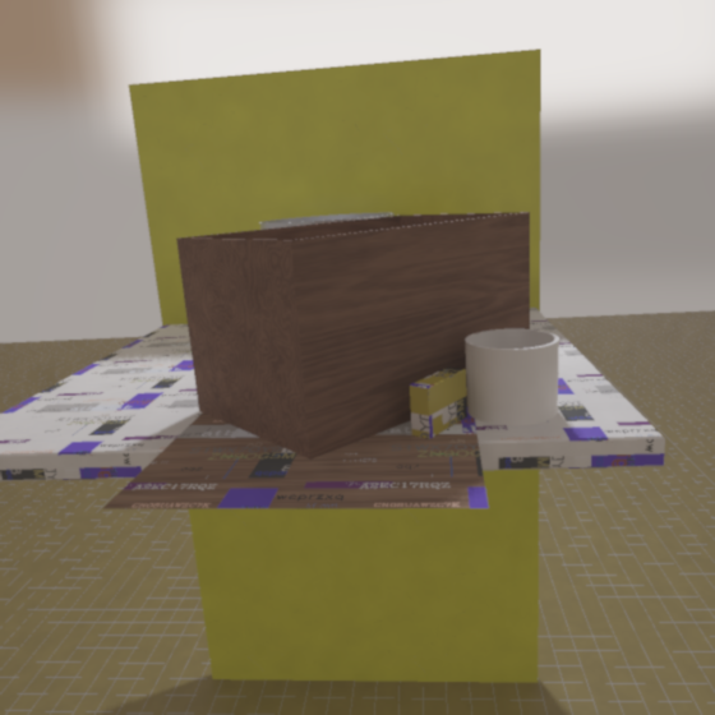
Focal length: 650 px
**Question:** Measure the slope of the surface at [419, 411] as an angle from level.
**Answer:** about 90°

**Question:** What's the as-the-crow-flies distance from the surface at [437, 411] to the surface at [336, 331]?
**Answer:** about 12.6 cm

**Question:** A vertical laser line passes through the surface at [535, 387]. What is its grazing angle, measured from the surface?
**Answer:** about 1°

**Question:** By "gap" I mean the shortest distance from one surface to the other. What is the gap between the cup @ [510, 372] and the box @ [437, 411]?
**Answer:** about 0.5 cm

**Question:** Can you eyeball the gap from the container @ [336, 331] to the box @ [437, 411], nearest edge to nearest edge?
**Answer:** about 1.8 cm

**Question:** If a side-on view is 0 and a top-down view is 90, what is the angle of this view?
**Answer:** about 14°

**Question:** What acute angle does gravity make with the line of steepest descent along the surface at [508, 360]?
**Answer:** about 0°

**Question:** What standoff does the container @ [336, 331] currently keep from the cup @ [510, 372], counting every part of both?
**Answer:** about 1.4 cm

